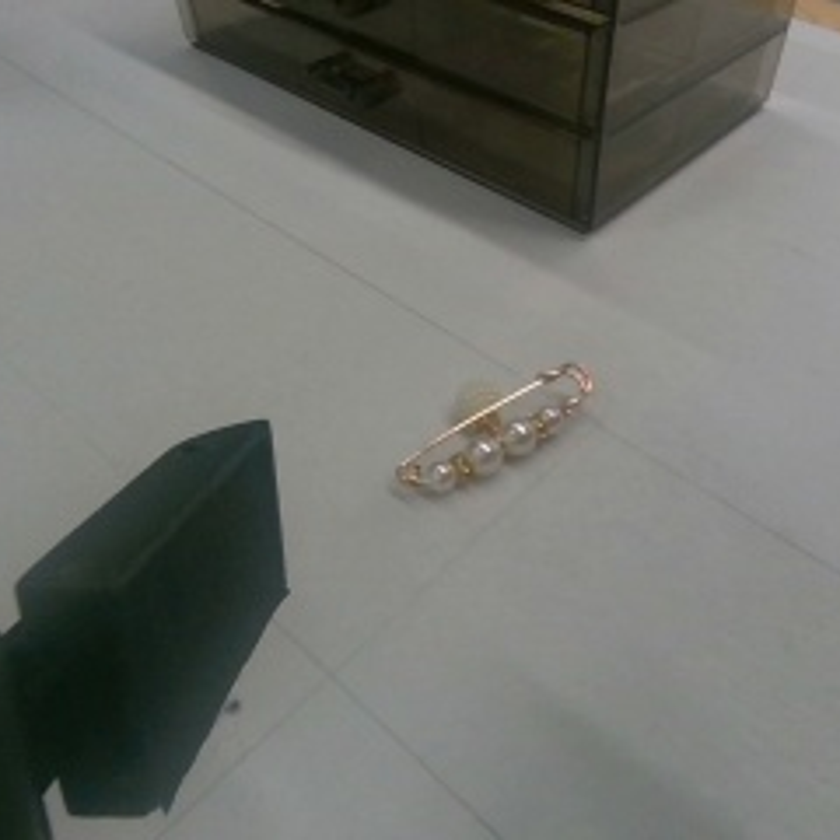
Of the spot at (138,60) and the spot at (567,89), the spot at (567,89) is higher.
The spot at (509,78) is 4.4 centimeters above the work surface.
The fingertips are 6.6 centimeters off the work surface.
